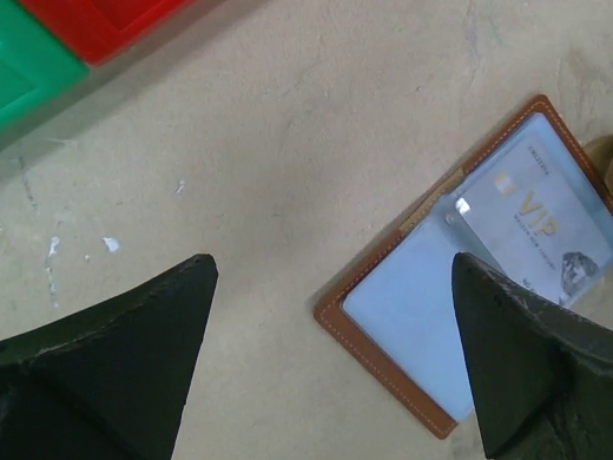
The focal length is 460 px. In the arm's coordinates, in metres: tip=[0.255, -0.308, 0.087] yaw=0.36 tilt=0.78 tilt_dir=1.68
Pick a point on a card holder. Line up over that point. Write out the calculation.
Card holder: at (389, 307)
Spot straight below the gripper: (302, 228)
Error right in the picture ≈ 0.040 m
Error up in the picture ≈ -0.038 m
Picture right, in the arm's axes = (cos(yaw), sin(yaw)) = (cos(0.36), sin(0.36)) = (0.936, 0.352)
Picture up, in the arm's axes = (-sin(yaw), cos(yaw)) = (-0.352, 0.936)
Move = error right × picture right + error up × picture up = 0.040 × (0.936, 0.352) + (-0.038) × (-0.352, 0.936) = (0.051, -0.021) m
New position = tip + move = (0.255, -0.308) + (0.051, -0.021) = (0.306, -0.329) m
Length of the move = √(0.051² + (-0.021)²) = 0.055 m
Lined up to begin with (within 0.02 m)? 0.055 ≥ 0.02, so no
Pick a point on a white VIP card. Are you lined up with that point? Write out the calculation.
White VIP card: at (522, 211)
Spot straight below the gripper: (302, 228)
Error right in the picture ≈ 0.108 m
Error up in the picture ≈ 0.006 m
Picture right, in the arm's axes = (cos(yaw), sin(yaw)) = (cos(0.36), sin(0.36)) = (0.936, 0.352)
Picture up, in the arm's axes = (-sin(yaw), cos(yaw)) = (-0.352, 0.936)
Move = error right × picture right + error up × picture up = 0.108 × (0.936, 0.352) + 0.006 × (-0.352, 0.936) = (0.099, 0.044) m
New position = tip + move = (0.255, -0.308) + (0.099, 0.044) = (0.354, -0.264) m
Length of the move = √(0.099² + 0.044²) = 0.108 m
Lined up (within 0.02 m)? 0.108 ≥ 0.02, so no
